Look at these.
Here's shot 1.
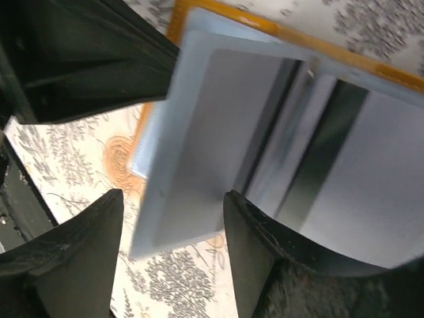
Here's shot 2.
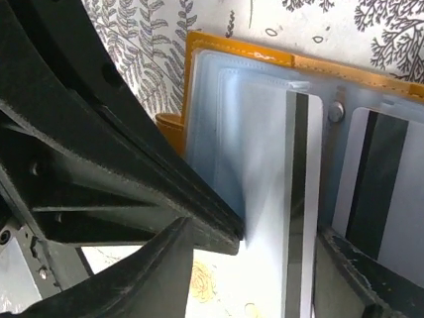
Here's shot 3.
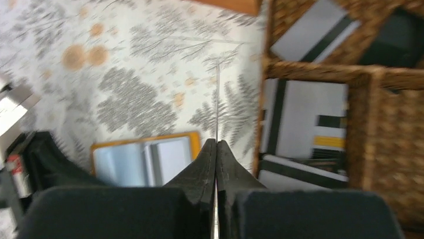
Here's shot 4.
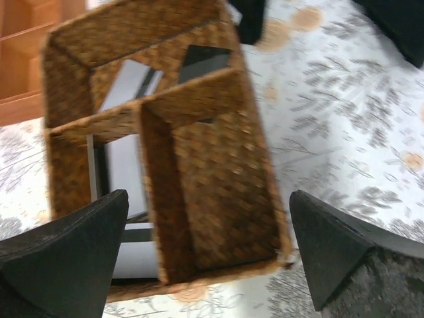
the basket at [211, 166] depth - 291 millimeters
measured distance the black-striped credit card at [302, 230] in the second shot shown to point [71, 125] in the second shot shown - 83 millimeters
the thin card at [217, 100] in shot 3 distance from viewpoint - 316 millimeters
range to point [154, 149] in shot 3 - 325 millimeters
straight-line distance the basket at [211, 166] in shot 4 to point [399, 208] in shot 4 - 171 millimeters
